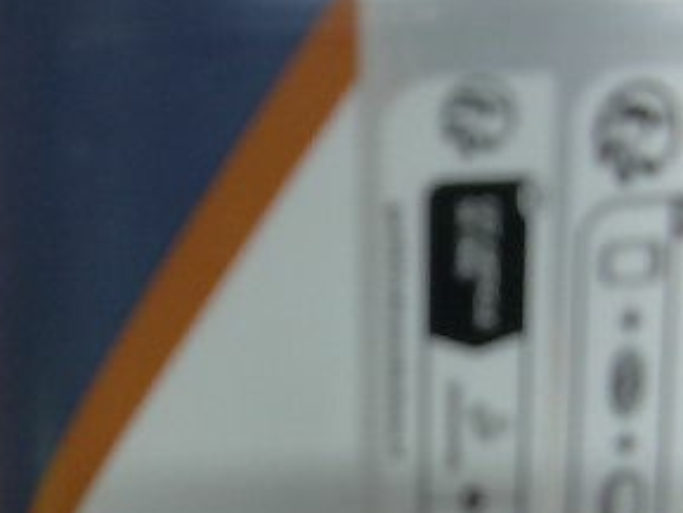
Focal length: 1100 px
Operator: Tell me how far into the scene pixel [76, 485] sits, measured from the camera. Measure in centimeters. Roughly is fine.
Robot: About 7 cm from the camera.
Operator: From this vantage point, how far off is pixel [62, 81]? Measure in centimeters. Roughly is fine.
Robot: Roughly 7 cm from the viewpoint.
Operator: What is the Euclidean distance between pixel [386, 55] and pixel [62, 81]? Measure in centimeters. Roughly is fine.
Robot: About 2 cm apart.
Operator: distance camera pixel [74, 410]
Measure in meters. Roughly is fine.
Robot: It's 0.07 m away.
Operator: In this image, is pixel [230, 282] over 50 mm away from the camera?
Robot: Yes.
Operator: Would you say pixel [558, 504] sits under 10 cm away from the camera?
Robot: Yes.
